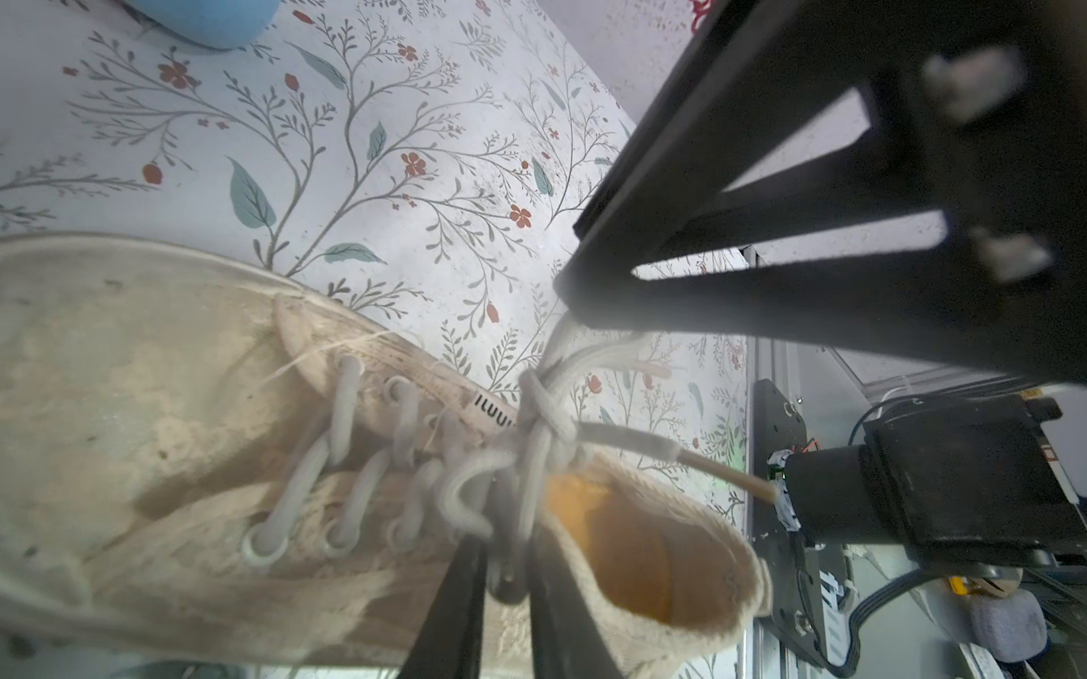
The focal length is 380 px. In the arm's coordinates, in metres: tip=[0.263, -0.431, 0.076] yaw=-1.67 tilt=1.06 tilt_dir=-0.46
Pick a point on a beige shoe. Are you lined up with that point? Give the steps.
Beige shoe: at (156, 406)
Going straight down, the gripper lands at: (423, 550)
Gap right in the picture ≈ -0.082 m
Gap up in the picture ≈ 0.027 m
Picture right, in the arm's axes = (cos(yaw), sin(yaw)) = (cos(-1.67), sin(-1.67)) = (-0.099, -0.995)
Picture up, in the arm's axes = (-sin(yaw), cos(yaw)) = (0.995, -0.099)
Move = gap right × picture right + gap up × picture up = -0.082 × (-0.099, -0.995) + 0.027 × (0.995, -0.099) = (0.035, 0.079) m
New position = tip + move = (0.263, -0.431) + (0.035, 0.079) = (0.298, -0.352) m
Length of the move = √(0.035² + 0.079²) = 0.086 m
Lined up (within 0.02 m)? 0.086 ≥ 0.02, so no
